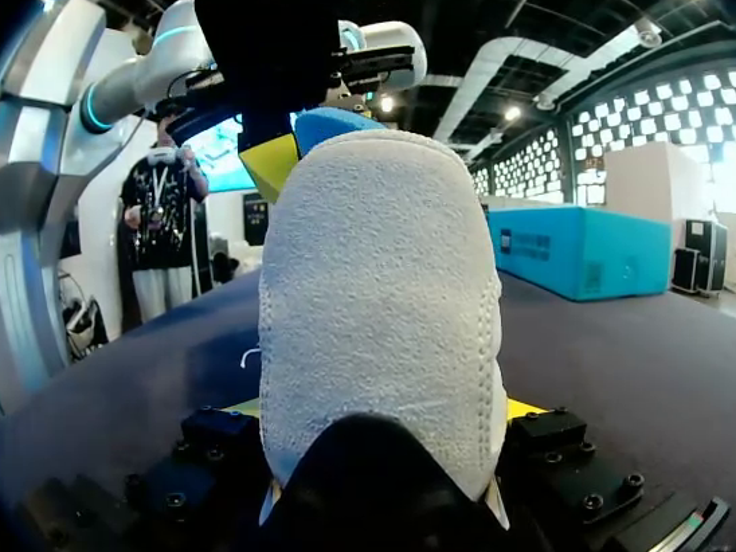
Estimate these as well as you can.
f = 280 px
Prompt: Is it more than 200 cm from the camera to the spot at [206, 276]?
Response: yes

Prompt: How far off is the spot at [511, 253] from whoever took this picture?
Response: approx. 55 cm

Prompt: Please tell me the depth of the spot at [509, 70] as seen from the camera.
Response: approx. 417 cm

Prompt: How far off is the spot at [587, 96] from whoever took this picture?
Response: approx. 383 cm

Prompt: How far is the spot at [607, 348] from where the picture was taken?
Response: approx. 19 cm

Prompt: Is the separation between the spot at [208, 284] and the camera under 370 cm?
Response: yes

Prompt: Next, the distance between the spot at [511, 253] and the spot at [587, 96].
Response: approx. 682 cm

